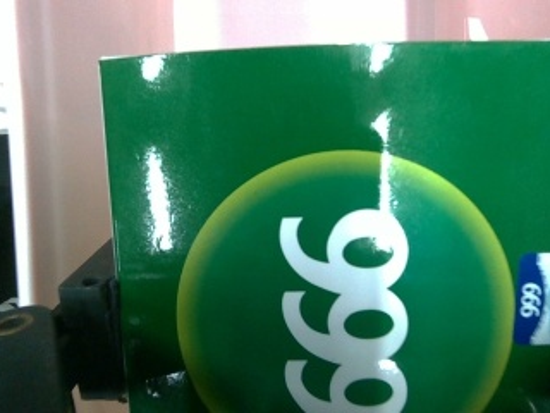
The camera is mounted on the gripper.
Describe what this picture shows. A shiny green box with a large circle and white numerals printed on it fills much of the view, with black mechanical parts at the lower left and a pale pinkish background.
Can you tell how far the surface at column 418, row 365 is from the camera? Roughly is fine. Estimated at 3 in.
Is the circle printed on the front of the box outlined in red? No, the circle has a yellow-green outline.
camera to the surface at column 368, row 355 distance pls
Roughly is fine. Somewhere near 3 in.
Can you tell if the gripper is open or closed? Can't tell from this view
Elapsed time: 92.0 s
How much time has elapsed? The elapsed time is 92.0 seconds.
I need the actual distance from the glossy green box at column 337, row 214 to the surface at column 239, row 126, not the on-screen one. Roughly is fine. About 1 in, straight-line.
